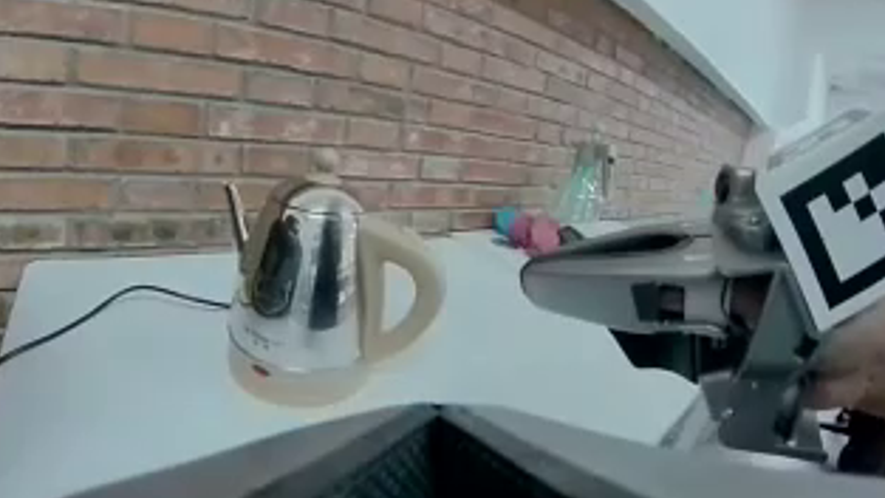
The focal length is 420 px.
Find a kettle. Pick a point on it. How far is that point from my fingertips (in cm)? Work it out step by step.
Where the fingertips would meet: pixel (464, 388), depth ≈ 11.0 cm
Kettle: pixel (306, 312), depth ≈ 37.8 cm
Ahead = object depth - fingertip depth = 37.8 - 11.0 = 26.8 cm
Right of the fingertips ≈ -12.7 cm
Down from the fingertips ≈ 5.9 cm
Straight-line distance = √(ahead² + right² + down²) = √(26.8² + (-12.7)² + 5.9²) = 30.2 cm
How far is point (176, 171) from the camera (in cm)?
58.8
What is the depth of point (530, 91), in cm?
104.8
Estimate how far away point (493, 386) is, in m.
0.482
